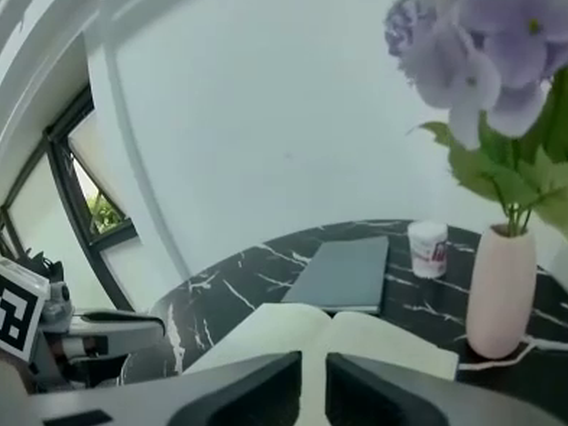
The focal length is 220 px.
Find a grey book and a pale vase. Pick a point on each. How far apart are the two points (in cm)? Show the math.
Grey book: at (343, 279), depth ≈ 35.1 cm
Pale vase: at (500, 303), depth ≈ 13.9 cm
Difference in the image plane ≈ 10.1 cm
Depth difference = 35.1 − 13.9 = 21.2 cm
Distance = √(difference in the image plane² + depth difference²) = √(10.1² + 21.2²) = 23.5 cm
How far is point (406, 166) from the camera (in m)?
0.60
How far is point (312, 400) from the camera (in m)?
0.18
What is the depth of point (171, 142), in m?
0.61
